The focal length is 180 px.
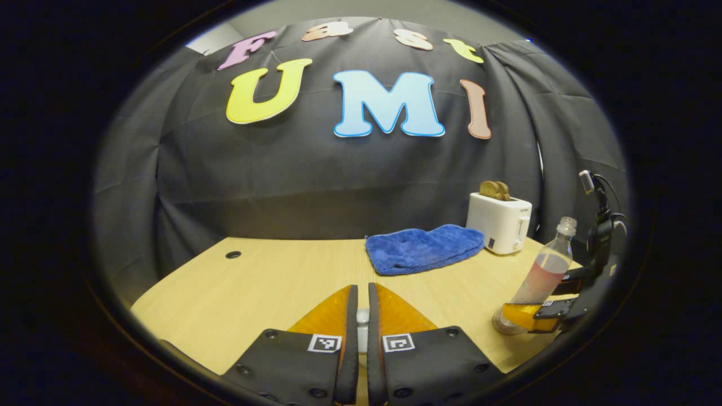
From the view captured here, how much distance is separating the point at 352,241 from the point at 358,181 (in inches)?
9.03

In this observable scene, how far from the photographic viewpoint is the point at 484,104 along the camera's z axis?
0.507 meters

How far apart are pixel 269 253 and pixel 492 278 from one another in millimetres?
632

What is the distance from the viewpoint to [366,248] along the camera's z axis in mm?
521

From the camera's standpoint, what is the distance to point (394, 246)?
48.4 centimetres

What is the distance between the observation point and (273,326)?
0.220 m

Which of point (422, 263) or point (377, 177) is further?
point (377, 177)

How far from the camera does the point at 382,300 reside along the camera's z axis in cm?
10.9

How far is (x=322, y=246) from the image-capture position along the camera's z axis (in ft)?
1.895

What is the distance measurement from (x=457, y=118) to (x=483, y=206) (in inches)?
15.02

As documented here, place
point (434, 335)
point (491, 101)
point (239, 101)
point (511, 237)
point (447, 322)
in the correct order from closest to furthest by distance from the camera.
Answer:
point (434, 335) → point (447, 322) → point (511, 237) → point (239, 101) → point (491, 101)

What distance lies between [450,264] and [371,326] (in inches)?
16.03

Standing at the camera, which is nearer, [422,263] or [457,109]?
[422,263]

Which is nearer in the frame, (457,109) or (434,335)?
(434,335)

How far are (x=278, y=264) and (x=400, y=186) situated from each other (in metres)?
0.459

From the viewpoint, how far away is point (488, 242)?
0.434 metres

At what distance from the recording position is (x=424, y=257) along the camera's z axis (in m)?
0.418

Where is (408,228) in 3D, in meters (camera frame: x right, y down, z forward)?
(0.170, 0.073, 0.612)

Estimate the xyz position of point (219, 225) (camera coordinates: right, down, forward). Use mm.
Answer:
(-587, 74, 581)

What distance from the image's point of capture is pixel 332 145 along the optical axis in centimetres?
53.1

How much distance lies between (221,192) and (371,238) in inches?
22.65

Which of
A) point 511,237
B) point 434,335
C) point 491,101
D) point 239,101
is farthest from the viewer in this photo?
point 491,101

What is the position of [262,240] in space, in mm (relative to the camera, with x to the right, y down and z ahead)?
(-378, 135, 613)
